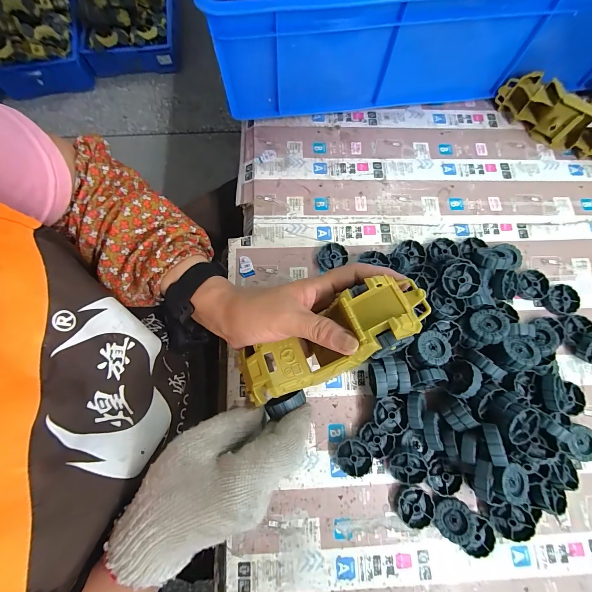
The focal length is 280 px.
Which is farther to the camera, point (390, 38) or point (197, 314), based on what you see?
point (390, 38)

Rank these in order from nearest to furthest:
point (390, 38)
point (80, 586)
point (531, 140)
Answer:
point (80, 586)
point (390, 38)
point (531, 140)

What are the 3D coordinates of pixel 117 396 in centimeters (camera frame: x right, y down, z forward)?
(-16.3, 9.2, 26.0)

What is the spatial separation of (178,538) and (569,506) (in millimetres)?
414

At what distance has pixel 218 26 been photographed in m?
0.31

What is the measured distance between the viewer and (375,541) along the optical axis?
0.31 meters

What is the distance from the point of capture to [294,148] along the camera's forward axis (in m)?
0.43

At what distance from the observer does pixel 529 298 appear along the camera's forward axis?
0.37m

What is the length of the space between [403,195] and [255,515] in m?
0.41

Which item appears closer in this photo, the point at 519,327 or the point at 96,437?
the point at 96,437

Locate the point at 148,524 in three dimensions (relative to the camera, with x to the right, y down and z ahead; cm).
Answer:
(-10.2, 15.7, 19.6)

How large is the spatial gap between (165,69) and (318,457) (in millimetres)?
1833

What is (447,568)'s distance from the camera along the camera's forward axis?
0.30m

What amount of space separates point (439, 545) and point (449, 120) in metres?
0.57

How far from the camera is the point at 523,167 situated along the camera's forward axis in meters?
0.43

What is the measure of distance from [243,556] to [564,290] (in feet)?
1.63

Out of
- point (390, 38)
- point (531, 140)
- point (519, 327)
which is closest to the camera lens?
point (519, 327)

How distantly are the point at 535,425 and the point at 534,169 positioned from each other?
368mm

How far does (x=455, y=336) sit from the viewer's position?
330mm

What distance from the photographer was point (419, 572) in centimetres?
30.2

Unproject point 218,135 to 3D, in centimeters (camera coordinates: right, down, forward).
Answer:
(-36.4, -75.1, 133.0)

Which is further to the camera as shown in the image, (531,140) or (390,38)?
(531,140)

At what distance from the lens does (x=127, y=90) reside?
4.653ft
